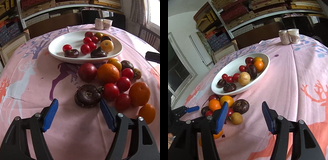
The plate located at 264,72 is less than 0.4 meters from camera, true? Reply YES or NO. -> YES.
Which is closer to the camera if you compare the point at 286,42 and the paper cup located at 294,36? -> The paper cup located at 294,36 is the nearer one.
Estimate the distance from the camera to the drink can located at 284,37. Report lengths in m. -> The drink can located at 284,37 sits about 0.359 meters away.
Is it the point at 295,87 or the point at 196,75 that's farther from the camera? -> the point at 196,75
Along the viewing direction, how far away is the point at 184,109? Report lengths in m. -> Roughly 0.193 meters from the viewpoint.
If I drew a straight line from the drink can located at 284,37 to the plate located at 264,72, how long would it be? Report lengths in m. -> I'd say 0.324 meters.
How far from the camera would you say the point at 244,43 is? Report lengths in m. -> Approximately 1.221 meters.
